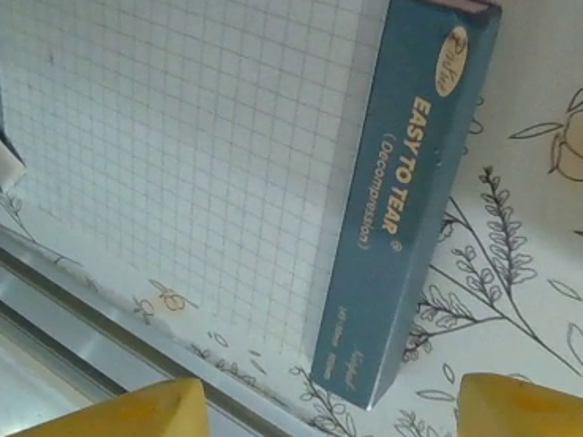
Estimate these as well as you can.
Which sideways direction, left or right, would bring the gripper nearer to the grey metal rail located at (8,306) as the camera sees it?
left
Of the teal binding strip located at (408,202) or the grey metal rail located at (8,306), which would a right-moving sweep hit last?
the teal binding strip
